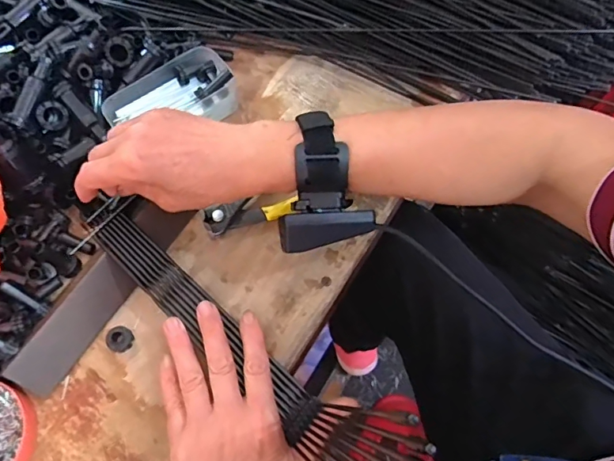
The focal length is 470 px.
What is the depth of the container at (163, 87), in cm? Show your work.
Opposite edges: (100, 106), (237, 98)
Physical span ≈ 13.0 cm
Span in the image = √((237 − 100)² + (106 − 98)²) = 137 px
Depth = focal length × physical span / span in the image = 470 × 13.0 / 137 = 44.6 cm
